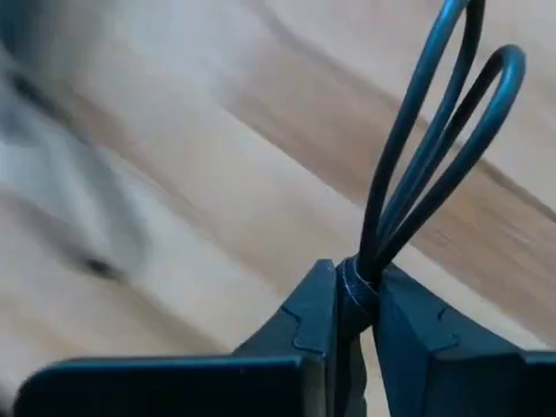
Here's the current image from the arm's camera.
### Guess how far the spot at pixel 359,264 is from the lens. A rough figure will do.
about 94 millimetres

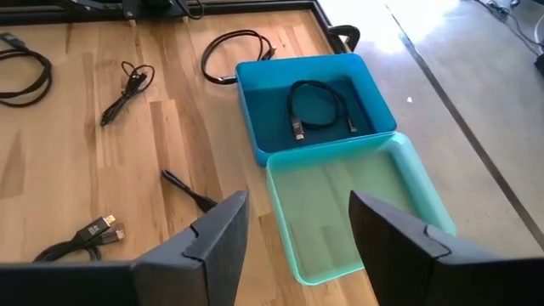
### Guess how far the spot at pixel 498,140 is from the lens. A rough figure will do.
about 1830 millimetres

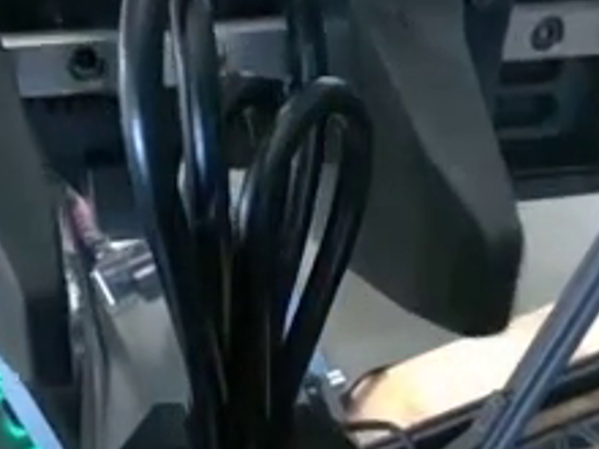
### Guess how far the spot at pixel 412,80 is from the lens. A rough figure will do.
about 110 millimetres

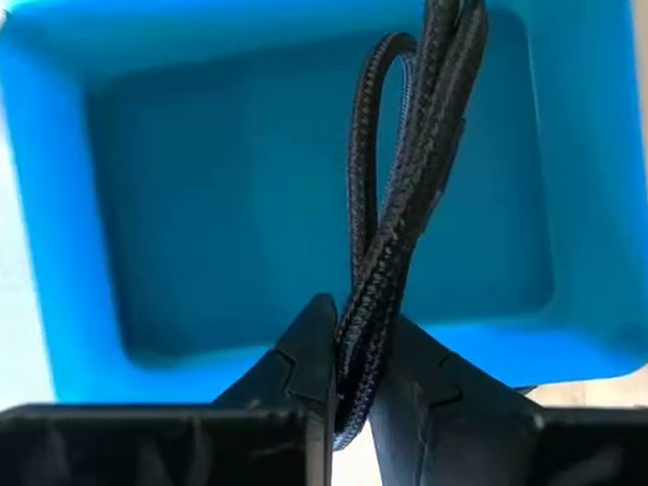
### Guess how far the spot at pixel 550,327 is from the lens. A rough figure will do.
about 220 millimetres

